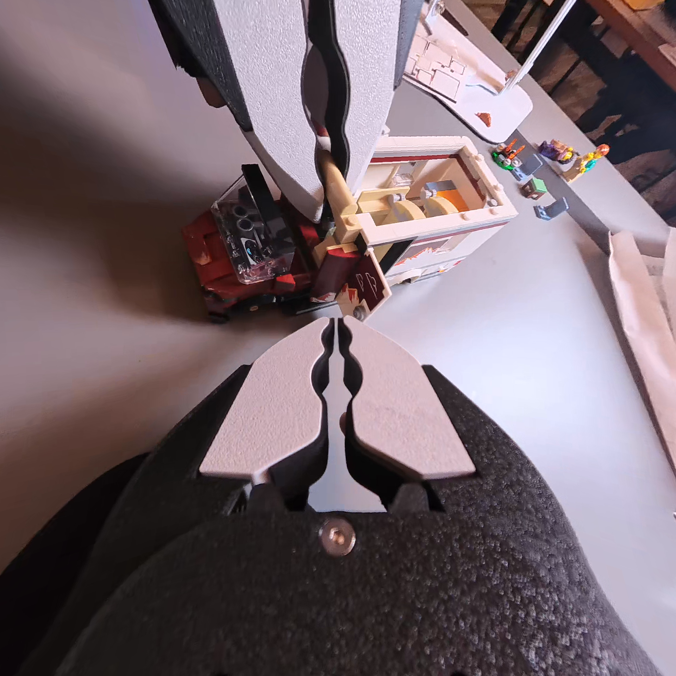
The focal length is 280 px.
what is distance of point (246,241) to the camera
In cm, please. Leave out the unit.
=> 14.1
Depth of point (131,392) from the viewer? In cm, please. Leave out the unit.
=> 14.0
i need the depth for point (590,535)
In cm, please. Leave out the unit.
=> 19.3
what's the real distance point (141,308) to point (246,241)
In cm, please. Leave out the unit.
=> 7.1
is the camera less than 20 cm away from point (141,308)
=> yes
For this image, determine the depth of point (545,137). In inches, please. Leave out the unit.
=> 15.0
